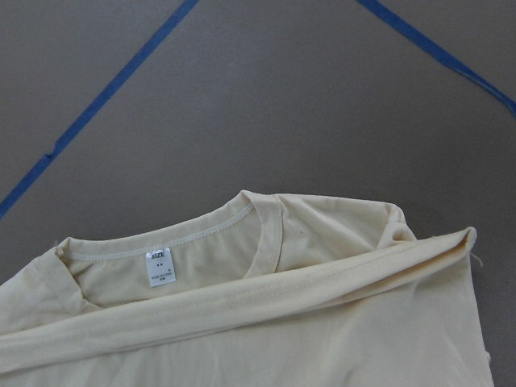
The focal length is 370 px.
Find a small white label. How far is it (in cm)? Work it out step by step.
Pixel: (160, 266)
Edge pixels: (156, 250), (163, 283)
Span in the image = √((163 − 156)² + (283 − 250)²) = 34 px
True span ≈ 2.6 cm
Distance = focal length × true span / span in the image = 370 × 2.6 / 34 = 28.3 cm
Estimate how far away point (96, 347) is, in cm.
28.4
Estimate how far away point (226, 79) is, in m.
0.303
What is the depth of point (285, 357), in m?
0.269
